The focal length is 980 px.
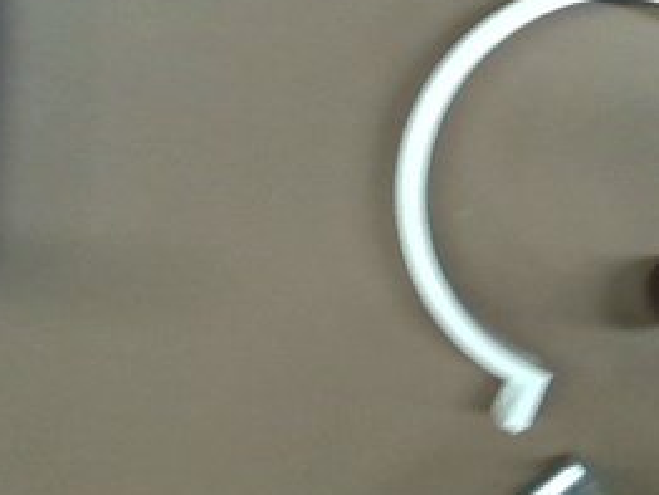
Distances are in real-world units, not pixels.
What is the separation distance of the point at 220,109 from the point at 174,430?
0.134 metres

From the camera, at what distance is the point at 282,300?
15.48 inches

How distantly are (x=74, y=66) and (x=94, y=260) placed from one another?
7.6cm

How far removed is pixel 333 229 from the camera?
38.6 centimetres

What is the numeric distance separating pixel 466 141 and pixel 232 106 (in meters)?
0.092

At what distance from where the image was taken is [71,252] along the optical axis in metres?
0.391

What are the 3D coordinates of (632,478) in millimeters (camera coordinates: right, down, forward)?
(127, 97, 407)

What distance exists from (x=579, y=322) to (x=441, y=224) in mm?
70

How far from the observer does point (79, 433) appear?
0.408 metres

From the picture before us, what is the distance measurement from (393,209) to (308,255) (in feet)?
0.126

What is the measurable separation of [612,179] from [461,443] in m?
0.124

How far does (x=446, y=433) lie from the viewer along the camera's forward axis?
0.404 metres

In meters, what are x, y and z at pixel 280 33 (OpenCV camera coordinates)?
(-0.019, -0.082, 0.370)

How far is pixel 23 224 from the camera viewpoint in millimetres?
388

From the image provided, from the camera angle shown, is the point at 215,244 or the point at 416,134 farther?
the point at 215,244

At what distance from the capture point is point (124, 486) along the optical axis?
41.3 cm

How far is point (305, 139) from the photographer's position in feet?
1.242

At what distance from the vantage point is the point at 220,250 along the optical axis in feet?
1.277

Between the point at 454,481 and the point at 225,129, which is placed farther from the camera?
the point at 454,481

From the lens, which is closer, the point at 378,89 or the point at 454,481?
the point at 378,89

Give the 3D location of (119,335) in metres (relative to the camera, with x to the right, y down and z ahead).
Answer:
(-0.085, 0.035, 0.398)
